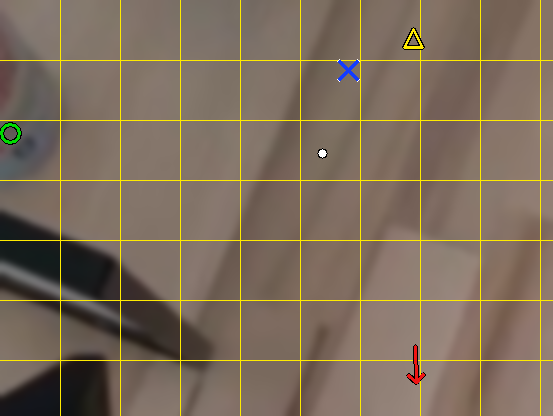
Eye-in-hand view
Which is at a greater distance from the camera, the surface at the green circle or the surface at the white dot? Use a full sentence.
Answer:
Comparing the surface at the green circle with the surface at the white dot, the object at greater depth is the surface at the white dot.
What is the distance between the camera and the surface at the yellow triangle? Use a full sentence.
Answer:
The camera is separated from the surface at the yellow triangle by 41.4 cm.
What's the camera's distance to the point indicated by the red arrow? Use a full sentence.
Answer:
The camera is separated from the point indicated by the red arrow by 37.4 cm.
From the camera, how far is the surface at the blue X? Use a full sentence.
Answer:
The camera is separated from the surface at the blue X by 41.2 cm.
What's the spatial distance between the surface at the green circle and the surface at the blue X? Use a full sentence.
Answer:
The estimated distance from the surface at the blue X to the surface at the green circle is 15.5 cm.
